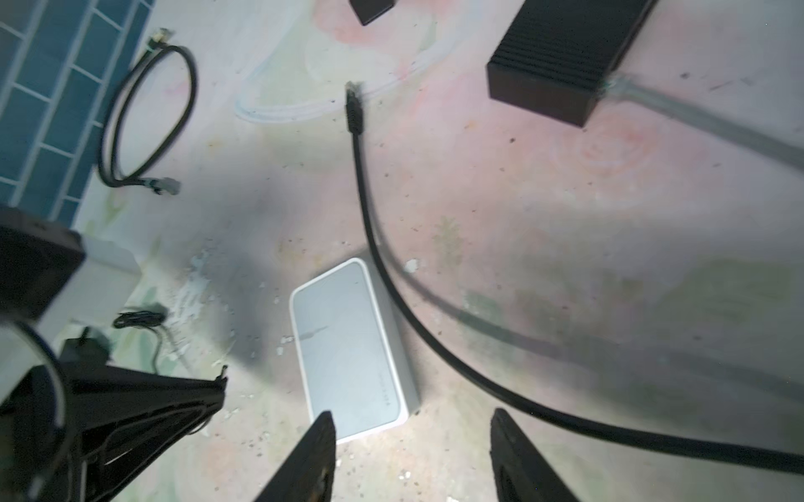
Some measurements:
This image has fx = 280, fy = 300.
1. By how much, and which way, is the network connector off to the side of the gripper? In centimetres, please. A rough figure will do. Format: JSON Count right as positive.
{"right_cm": -4}
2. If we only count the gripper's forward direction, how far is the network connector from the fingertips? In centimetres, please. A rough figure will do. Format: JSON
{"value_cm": 21}
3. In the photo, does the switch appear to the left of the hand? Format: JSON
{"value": true}
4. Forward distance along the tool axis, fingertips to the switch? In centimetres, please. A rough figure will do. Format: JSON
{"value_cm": 8}
